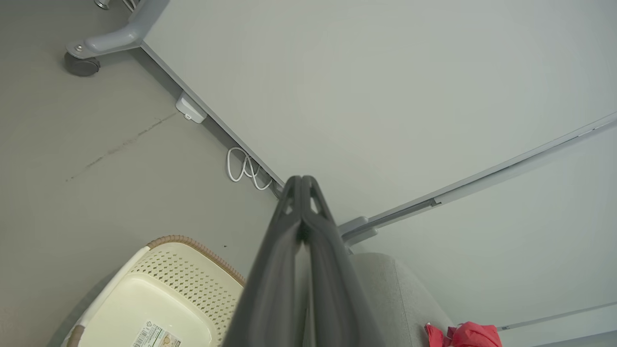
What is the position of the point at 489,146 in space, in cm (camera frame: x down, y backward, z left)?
(-5.7, -70.3, -55.3)

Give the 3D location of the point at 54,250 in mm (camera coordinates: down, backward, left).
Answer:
(139, -359, 415)

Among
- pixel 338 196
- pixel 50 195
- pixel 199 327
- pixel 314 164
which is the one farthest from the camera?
pixel 338 196

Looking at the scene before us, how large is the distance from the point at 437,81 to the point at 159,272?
0.78 m

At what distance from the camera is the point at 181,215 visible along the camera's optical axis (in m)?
0.57

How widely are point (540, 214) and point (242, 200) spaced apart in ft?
3.44

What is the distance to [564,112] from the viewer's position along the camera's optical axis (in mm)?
616

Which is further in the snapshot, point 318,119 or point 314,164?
point 314,164

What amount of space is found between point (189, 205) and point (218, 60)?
40.1 cm

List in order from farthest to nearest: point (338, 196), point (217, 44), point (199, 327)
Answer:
point (338, 196), point (217, 44), point (199, 327)

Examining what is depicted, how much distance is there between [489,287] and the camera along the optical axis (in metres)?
1.08

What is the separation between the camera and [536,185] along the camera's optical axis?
747mm

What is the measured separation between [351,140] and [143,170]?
1.862 ft

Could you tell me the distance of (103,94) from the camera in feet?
1.80

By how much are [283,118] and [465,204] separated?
70.8 centimetres

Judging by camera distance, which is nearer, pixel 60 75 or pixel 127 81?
pixel 60 75

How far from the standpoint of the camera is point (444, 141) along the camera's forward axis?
28.03 inches

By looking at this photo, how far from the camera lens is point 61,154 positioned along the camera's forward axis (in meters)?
0.43

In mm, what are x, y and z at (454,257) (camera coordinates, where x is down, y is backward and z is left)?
(395, -989, -626)

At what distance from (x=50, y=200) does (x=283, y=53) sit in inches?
22.57

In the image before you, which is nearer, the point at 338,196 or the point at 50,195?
the point at 50,195

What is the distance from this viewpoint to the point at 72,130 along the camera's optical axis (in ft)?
1.51

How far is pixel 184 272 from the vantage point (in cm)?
43.6
